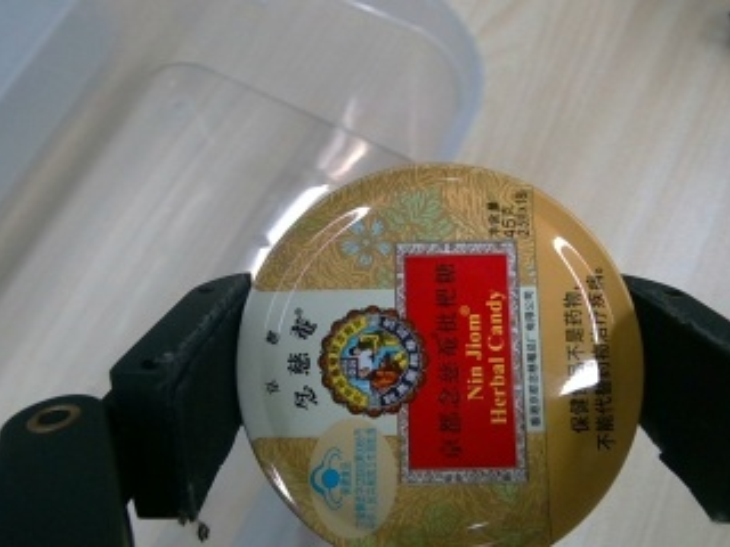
how far point <621, 224> from the round gold candy tin at <441, 365>
Roughly is fine.
=> Close to 20 centimeters.
how far point <226, 479> from point <416, 324>
Roughly is fine.
=> Close to 18 centimeters.
how far point <92, 356> from point <630, 418>
Roughly is fine.
=> Close to 24 centimeters.
how far point <83, 147> from point <144, 172>
Roughly is fine.
=> Close to 4 centimeters.
